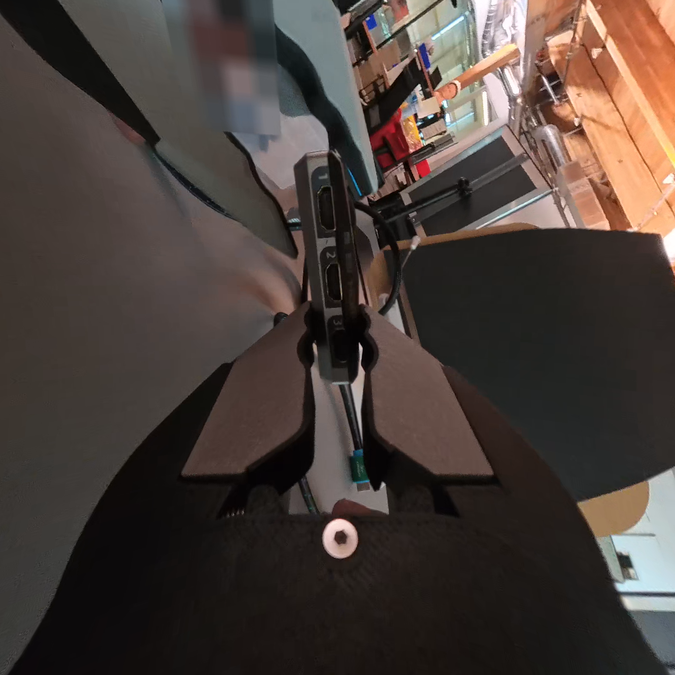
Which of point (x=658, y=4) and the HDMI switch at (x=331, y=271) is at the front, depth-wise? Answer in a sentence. When point (x=658, y=4) and the HDMI switch at (x=331, y=271) are compared by distance to the camera, the closer is the HDMI switch at (x=331, y=271).
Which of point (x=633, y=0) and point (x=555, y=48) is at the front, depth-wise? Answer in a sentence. When point (x=633, y=0) and point (x=555, y=48) are compared by distance to the camera, the closer is point (x=633, y=0).
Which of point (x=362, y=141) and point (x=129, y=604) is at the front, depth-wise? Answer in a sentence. When point (x=362, y=141) and point (x=129, y=604) are compared by distance to the camera, the closer is point (x=129, y=604).
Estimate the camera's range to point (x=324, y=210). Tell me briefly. Measured from the camera, point (x=324, y=210) is 4.3in away.
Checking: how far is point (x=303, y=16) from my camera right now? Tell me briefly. Point (x=303, y=16) appears at a camera distance of 4.1in.
